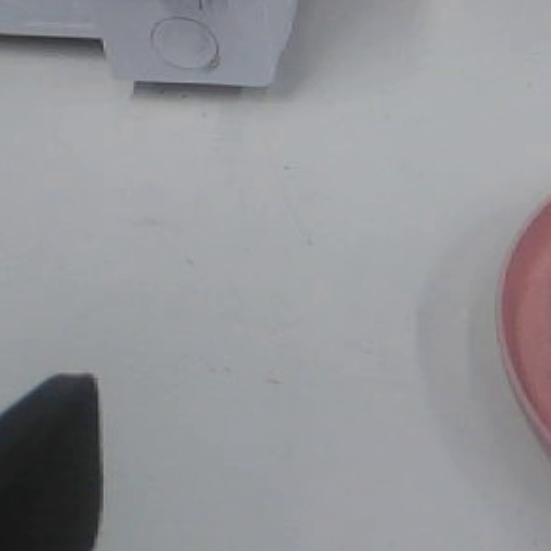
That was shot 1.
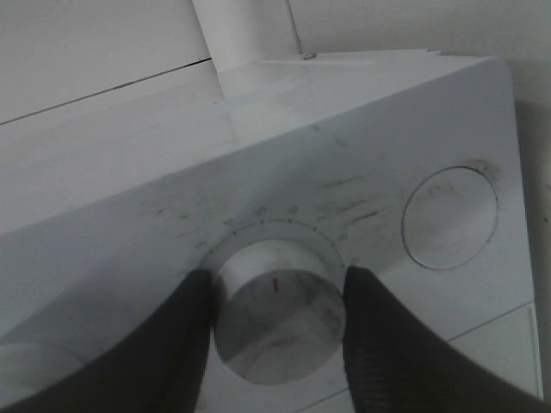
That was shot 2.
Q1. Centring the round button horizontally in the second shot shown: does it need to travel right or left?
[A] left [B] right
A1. [A]

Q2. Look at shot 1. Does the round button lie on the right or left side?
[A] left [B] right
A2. [A]

